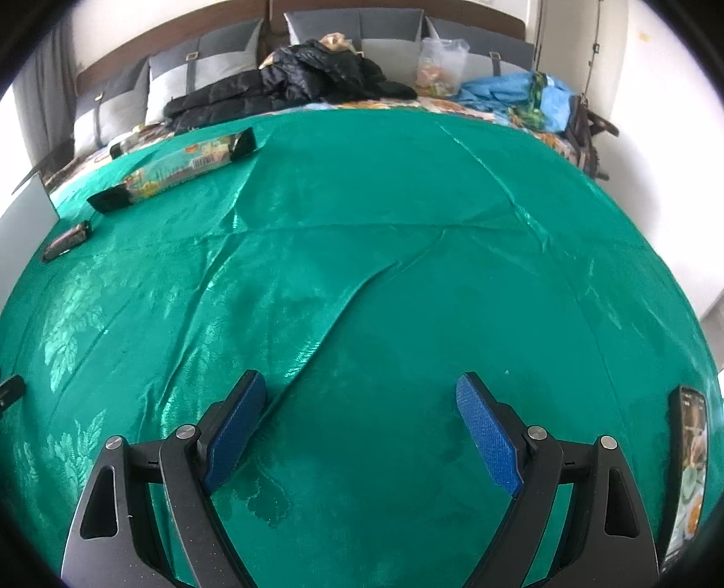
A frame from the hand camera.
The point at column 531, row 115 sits 28 inches from the camera.
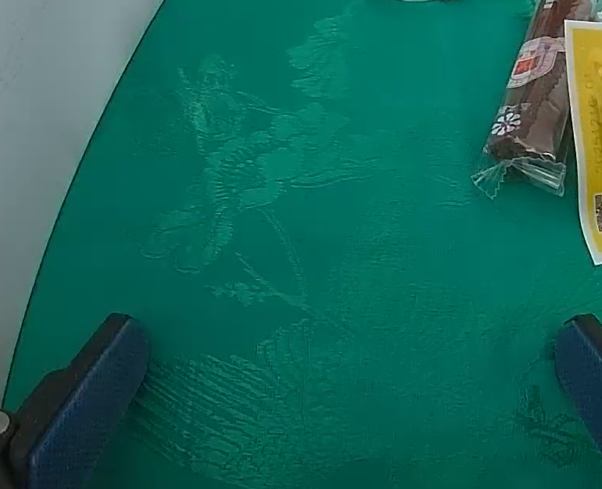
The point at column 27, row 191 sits 5 inches from the camera.
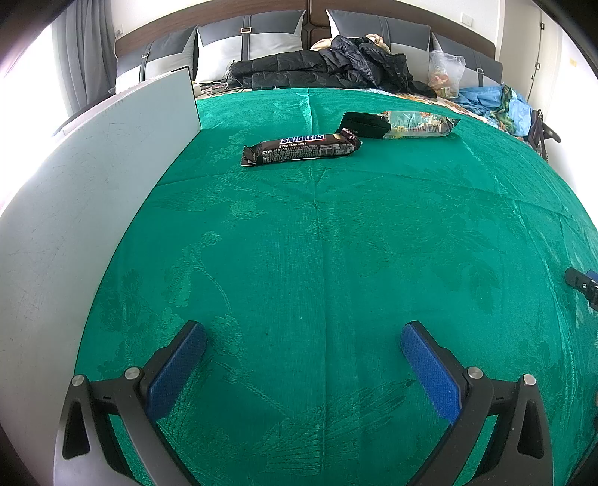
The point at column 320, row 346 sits 4 inches from the camera.
